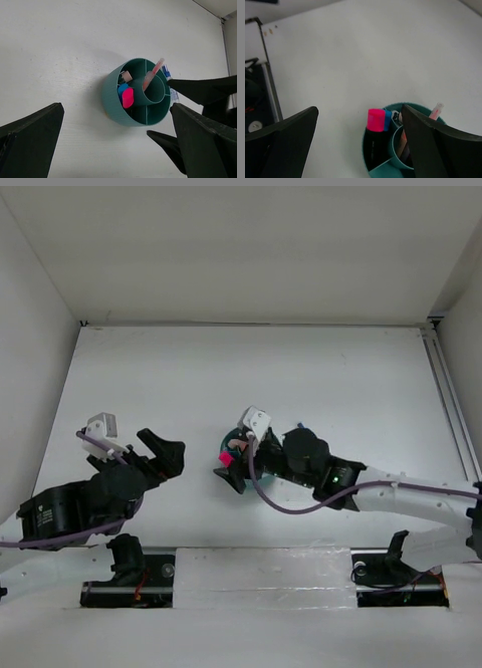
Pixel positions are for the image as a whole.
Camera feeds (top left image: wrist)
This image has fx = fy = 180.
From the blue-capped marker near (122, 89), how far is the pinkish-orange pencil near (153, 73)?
0.069m.

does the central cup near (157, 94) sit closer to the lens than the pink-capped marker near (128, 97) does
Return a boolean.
False

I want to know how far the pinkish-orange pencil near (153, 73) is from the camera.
0.355m.

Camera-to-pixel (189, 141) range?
0.111m.

